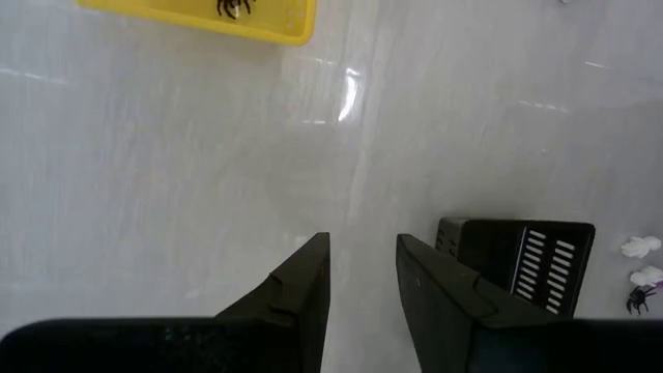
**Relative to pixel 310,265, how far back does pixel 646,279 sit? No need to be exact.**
roughly 25 centimetres

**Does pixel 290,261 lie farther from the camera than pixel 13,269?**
no

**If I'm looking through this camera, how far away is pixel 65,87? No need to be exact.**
roughly 20 centimetres

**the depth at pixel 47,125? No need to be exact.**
roughly 20 centimetres

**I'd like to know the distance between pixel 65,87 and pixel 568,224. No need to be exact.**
roughly 35 centimetres

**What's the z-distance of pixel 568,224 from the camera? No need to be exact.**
roughly 24 centimetres

